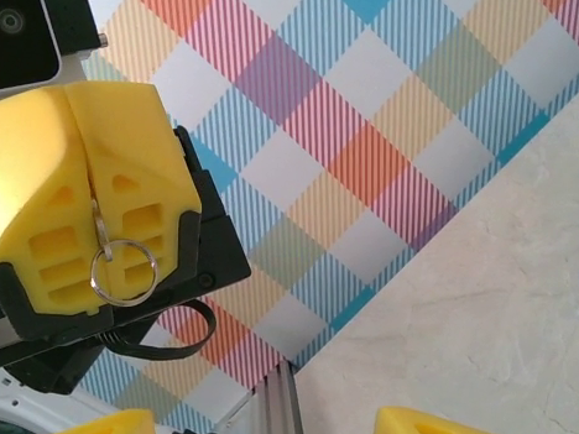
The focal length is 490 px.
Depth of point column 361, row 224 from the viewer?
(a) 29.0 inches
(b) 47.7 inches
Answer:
(a)
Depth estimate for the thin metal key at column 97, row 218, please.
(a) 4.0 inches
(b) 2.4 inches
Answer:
(a)
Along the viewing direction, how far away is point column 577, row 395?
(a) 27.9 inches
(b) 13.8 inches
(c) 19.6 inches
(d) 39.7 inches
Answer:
(b)
